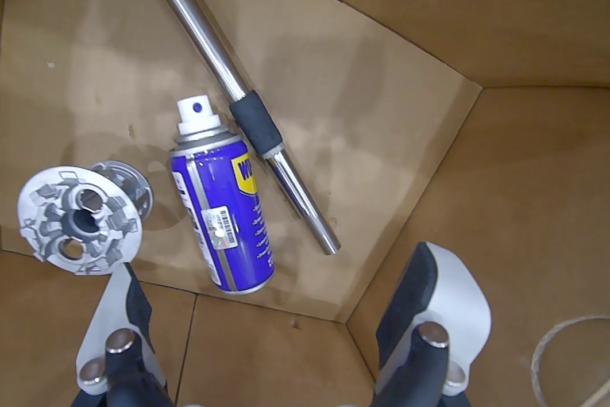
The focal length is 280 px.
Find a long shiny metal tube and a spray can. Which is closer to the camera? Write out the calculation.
Long shiny metal tube: at (200, 27), depth ≈ 14.1 cm
Spray can: at (223, 211), depth ≈ 16.1 cm
Depths: 14.1 < 16.1
Closer to the camera: long shiny metal tube
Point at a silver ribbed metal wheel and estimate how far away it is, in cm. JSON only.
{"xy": [78, 218], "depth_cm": 13.7}
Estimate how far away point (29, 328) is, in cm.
14.9
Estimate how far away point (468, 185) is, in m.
0.186
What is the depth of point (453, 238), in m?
0.187
